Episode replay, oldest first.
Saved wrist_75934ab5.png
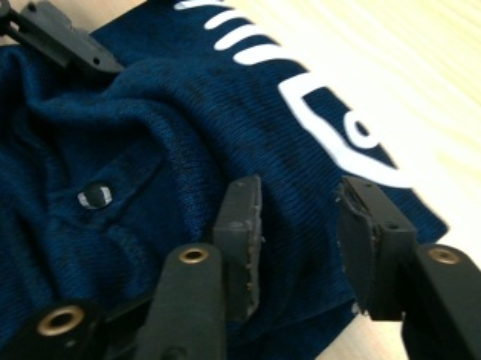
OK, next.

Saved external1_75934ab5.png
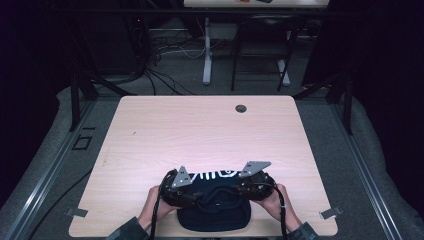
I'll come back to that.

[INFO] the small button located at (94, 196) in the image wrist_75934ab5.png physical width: 1.4 centimetres
